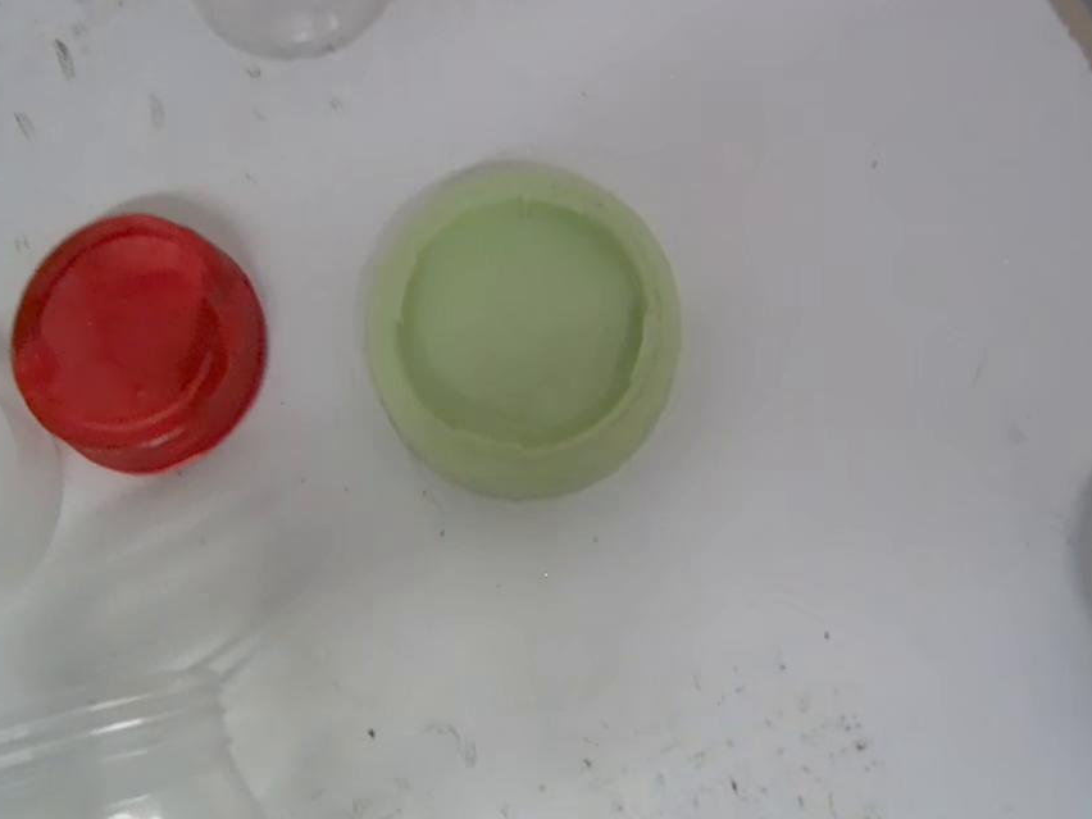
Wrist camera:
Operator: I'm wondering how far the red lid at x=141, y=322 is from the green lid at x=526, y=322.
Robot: roughly 9.9 centimetres
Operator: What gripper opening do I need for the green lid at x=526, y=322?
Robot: roughly 7.9 centimetres
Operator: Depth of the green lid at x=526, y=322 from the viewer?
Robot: roughly 22.5 centimetres
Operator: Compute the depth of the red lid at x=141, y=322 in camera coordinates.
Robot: roughly 22.1 centimetres
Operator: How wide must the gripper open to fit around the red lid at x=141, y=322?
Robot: roughly 6.4 centimetres
